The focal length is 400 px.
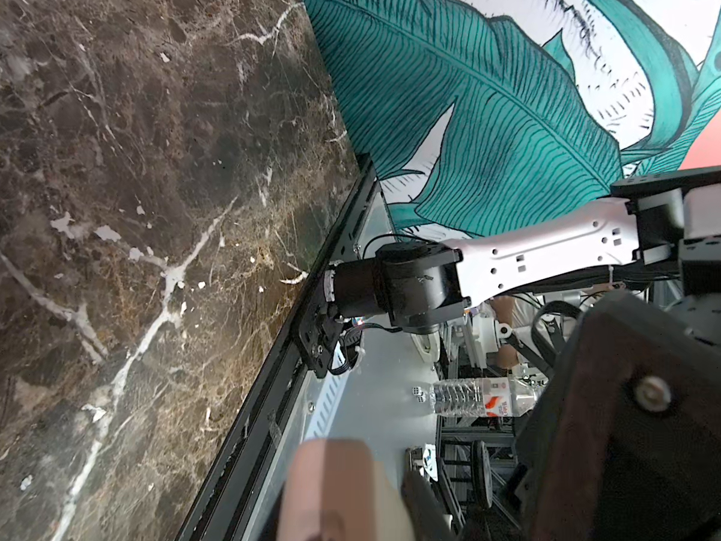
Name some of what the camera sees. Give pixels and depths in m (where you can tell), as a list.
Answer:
- marble table [101, 163]: 0.234 m
- water bottle [480, 397]

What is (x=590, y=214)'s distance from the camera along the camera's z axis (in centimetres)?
42.6

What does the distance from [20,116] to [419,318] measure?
339 mm

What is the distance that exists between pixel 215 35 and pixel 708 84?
24.81 inches

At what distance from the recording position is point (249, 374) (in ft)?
1.093

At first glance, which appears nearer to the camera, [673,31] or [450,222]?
[673,31]

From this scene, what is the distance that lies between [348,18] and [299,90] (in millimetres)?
188

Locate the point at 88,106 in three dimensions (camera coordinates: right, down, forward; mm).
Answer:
(-159, -90, 230)

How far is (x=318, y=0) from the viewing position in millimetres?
589

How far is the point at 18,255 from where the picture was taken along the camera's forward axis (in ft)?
0.621

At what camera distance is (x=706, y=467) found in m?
0.086

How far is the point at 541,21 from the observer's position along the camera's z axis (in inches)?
21.62

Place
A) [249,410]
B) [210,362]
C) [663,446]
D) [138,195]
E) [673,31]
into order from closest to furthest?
1. [663,446]
2. [138,195]
3. [210,362]
4. [249,410]
5. [673,31]

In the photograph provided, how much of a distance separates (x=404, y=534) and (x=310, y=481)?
1.7 cm

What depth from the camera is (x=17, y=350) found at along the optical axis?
184 mm

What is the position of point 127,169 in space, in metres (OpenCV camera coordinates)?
(-0.147, -0.060, 0.250)

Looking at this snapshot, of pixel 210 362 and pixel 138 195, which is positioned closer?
pixel 138 195

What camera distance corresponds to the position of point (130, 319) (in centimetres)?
24.0
